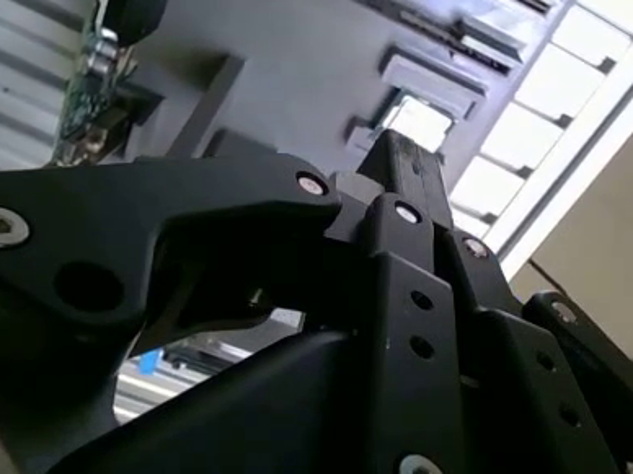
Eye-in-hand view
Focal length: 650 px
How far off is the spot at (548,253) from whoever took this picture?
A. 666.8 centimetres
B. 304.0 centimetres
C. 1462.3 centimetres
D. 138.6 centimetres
D
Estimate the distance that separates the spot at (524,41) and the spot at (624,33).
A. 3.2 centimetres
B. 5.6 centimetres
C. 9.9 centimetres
B
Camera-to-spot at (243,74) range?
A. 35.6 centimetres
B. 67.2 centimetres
A
